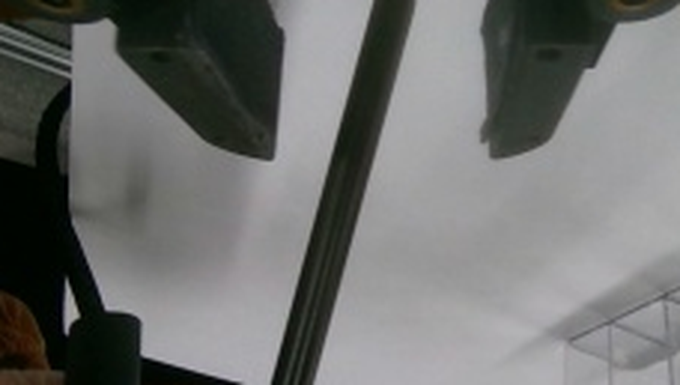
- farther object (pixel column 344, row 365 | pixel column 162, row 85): pixel column 344, row 365
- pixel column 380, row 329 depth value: 41.4 centimetres
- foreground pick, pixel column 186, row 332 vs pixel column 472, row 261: pixel column 472, row 261
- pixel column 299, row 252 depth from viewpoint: 35.5 centimetres
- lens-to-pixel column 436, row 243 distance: 31.8 centimetres
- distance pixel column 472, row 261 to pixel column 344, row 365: 18.7 centimetres
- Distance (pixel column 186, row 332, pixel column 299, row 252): 17.1 centimetres
